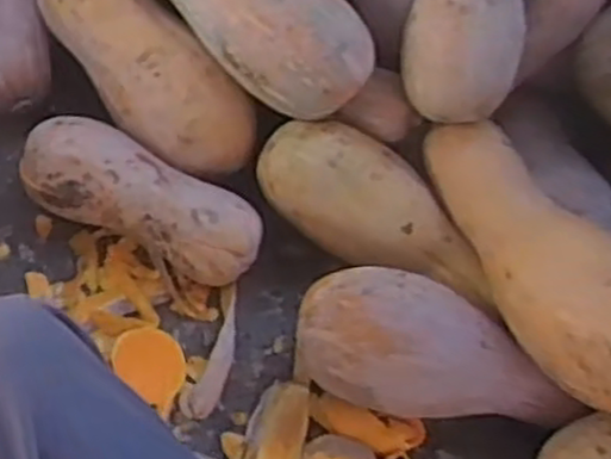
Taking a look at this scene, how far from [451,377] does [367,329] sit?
0.103m

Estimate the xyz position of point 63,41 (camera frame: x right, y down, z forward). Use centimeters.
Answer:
(-31.4, -24.9, 111.3)

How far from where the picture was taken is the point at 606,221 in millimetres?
1089

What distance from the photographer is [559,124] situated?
125.4cm

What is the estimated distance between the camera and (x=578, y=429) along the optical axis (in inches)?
38.43

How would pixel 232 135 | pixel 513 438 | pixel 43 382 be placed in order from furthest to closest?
pixel 232 135, pixel 513 438, pixel 43 382

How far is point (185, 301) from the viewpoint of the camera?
1075mm

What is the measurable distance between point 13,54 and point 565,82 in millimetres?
709

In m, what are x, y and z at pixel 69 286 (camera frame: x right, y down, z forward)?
(-0.283, 0.071, 1.036)

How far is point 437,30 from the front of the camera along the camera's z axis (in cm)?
106.4

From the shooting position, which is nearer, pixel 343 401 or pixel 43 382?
pixel 43 382

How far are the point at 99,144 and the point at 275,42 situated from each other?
239 millimetres

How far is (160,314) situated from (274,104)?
0.285 meters

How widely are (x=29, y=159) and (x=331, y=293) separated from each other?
15.30 inches

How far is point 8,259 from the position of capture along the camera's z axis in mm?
1036

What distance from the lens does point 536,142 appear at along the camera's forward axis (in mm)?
1256

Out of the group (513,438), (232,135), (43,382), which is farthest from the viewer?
(232,135)

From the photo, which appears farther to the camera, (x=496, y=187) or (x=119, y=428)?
(x=496, y=187)

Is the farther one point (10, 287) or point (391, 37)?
point (391, 37)

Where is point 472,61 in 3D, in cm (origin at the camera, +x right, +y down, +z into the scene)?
(18.1, -19.3, 107.8)

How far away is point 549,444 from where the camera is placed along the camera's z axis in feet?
3.235

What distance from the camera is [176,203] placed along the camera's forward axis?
1.025 meters

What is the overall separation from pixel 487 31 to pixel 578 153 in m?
0.262
